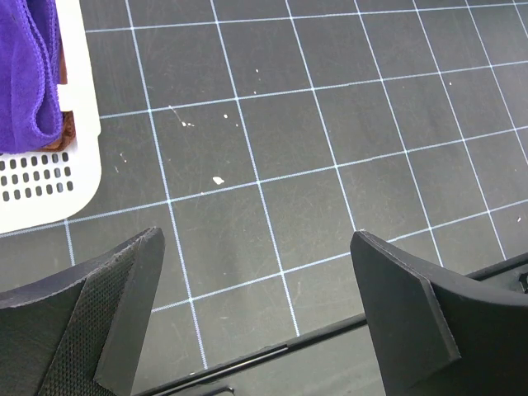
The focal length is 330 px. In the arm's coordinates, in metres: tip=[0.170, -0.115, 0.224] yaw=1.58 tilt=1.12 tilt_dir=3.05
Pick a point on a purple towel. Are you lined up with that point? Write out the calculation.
Purple towel: at (30, 110)
Where the gripper would land, going straight down: (215, 261)
Gap right in the image ≈ -0.162 m
Gap up in the image ≈ 0.113 m
Image right, in the arm's axes = (cos(yaw), sin(yaw)) = (cos(1.58), sin(1.58)) = (-0.009, 1.000)
Image up, in the arm's axes = (-sin(yaw), cos(yaw)) = (-1.000, -0.009)
Move = gap right × image right + gap up × image up = -0.162 × (-0.009, 1.000) + 0.113 × (-1.000, -0.009) = (-0.112, -0.163) m
Goal = tip + move = (0.170, -0.115) + (-0.112, -0.163) = (0.058, -0.278) m
Length of the move = √((-0.112)² + (-0.163)²) = 0.198 m
Lined up (within 0.02 m)? 0.198 ≥ 0.02, so no
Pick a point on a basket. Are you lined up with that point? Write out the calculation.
Basket: at (46, 187)
Where the gripper would land, going straight down: (215, 261)
Gap right in the image ≈ -0.174 m
Gap up in the image ≈ 0.071 m
Image right, in the arm's axes = (cos(yaw), sin(yaw)) = (cos(1.58), sin(1.58)) = (-0.009, 1.000)
Image up, in the arm's axes = (-sin(yaw), cos(yaw)) = (-1.000, -0.009)
Move = gap right × image right + gap up × image up = -0.174 × (-0.009, 1.000) + 0.071 × (-1.000, -0.009) = (-0.069, -0.175) m
Goal = tip + move = (0.170, -0.115) + (-0.069, -0.175) = (0.101, -0.290) m
Length of the move = √((-0.069)² + (-0.175)²) = 0.188 m
Lined up (within 0.02 m)? 0.188 ≥ 0.02, so no
